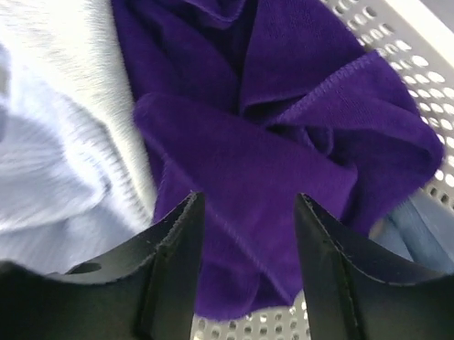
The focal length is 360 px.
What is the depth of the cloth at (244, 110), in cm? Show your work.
True span: about 14.1 cm
Endpoints: (142, 131), (399, 79)
Span in the image = sqrt((399 - 142)^2 + (131 - 79)^2) = 262 px
Depth = focal length * true span / span in the image = 360 * 14.1 / 262 = 19.4 cm
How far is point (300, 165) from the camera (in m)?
0.19
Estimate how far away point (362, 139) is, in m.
0.21
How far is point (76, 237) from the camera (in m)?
0.20
